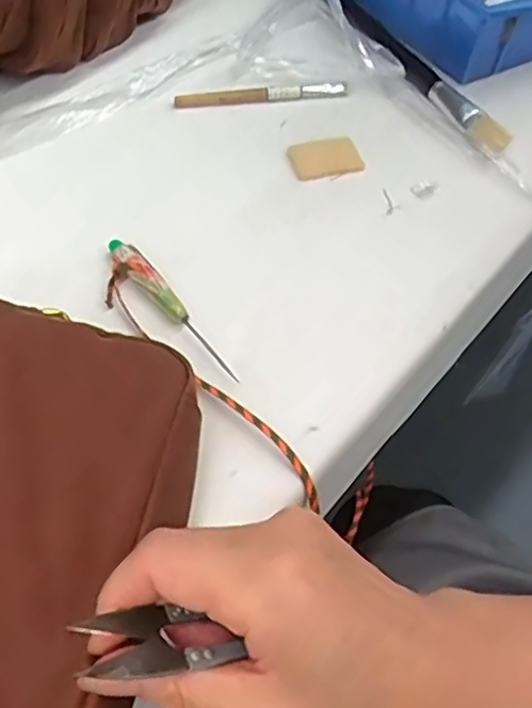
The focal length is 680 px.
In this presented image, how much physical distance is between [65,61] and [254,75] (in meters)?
0.139

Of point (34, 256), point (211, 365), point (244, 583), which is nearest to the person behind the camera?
point (244, 583)

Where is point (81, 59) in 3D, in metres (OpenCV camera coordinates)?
(-0.139, -0.222, 0.503)

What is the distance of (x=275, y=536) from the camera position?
22.1cm

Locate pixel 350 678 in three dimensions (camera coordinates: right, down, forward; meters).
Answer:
(0.025, 0.096, 0.204)

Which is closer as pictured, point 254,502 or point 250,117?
point 254,502

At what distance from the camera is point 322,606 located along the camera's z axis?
20.4cm

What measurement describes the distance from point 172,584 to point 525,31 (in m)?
0.480

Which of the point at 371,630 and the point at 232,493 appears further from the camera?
the point at 232,493

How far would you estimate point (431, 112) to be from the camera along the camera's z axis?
0.487 meters

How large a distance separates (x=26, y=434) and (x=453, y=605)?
6.77 inches

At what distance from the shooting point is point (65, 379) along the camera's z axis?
27.2 centimetres

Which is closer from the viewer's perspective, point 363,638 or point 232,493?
point 363,638

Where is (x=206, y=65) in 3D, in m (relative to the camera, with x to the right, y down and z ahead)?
(-0.045, -0.219, 0.508)

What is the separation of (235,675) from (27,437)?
0.389 feet

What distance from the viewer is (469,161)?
45.5 cm

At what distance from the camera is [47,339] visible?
0.929ft

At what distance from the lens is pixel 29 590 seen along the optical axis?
0.247m

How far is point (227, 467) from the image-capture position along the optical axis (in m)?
0.324

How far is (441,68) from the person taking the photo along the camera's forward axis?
0.536m

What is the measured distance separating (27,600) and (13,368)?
9.0 centimetres

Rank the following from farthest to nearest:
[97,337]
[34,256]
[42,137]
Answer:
[42,137], [34,256], [97,337]
